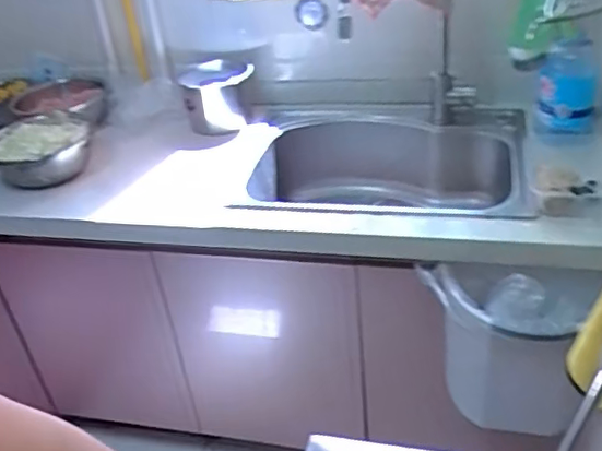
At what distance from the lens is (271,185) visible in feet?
4.555

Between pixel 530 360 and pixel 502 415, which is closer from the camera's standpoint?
pixel 530 360

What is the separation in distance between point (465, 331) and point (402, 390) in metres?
0.495

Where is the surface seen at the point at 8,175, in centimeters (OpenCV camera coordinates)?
(-60.0, -10.3, 126.6)

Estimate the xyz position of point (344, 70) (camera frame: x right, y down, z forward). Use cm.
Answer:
(9.5, -33.9, 137.4)

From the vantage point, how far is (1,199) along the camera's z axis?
124.3 centimetres

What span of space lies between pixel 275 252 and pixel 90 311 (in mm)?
587

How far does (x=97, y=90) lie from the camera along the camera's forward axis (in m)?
1.464

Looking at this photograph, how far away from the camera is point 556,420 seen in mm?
1024

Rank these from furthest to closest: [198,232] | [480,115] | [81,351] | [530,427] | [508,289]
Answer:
1. [81,351]
2. [480,115]
3. [198,232]
4. [530,427]
5. [508,289]

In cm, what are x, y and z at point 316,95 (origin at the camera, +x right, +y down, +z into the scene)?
(3.5, -30.5, 147.2)

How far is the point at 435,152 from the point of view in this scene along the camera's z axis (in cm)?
144.7

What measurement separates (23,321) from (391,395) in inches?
34.92

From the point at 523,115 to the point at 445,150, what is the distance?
0.179 m

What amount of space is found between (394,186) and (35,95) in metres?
0.909

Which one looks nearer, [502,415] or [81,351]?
[502,415]

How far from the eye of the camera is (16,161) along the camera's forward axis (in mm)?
1258

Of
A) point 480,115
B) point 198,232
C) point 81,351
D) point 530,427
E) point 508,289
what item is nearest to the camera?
point 508,289

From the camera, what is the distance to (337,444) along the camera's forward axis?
0.685 meters

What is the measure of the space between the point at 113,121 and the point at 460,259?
0.968 m

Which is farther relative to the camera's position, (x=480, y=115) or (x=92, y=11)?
(x=92, y=11)

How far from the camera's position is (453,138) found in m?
1.361

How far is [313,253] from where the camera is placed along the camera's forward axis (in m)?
1.083
